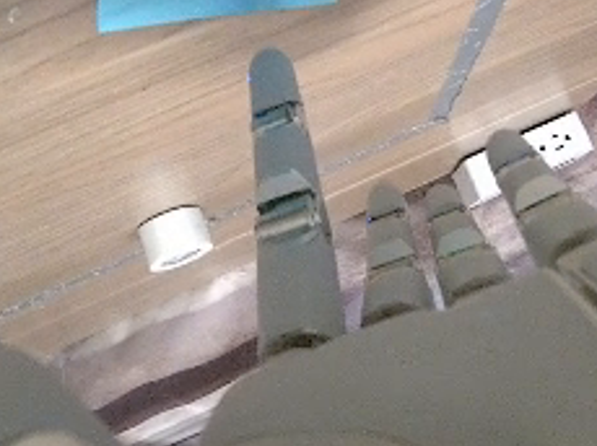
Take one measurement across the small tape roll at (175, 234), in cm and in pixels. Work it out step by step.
Physical span ≈ 3.8 cm
Opposite edges: (145, 248), (206, 227)
Apparent span = √((206 - 145)² + (248 - 227)²) = 65 px
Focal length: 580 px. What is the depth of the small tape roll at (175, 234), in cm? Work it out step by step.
Depth = focal length · physical span / apparent span = 580 · 3.8 / 65 = 33.9 cm
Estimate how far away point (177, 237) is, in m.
0.349
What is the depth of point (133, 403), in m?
0.649
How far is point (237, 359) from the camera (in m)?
0.669
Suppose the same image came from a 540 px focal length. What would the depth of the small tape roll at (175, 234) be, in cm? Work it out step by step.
Depth = focal length · physical span / apparent span = 540 · 3.8 / 65 = 31.6 cm
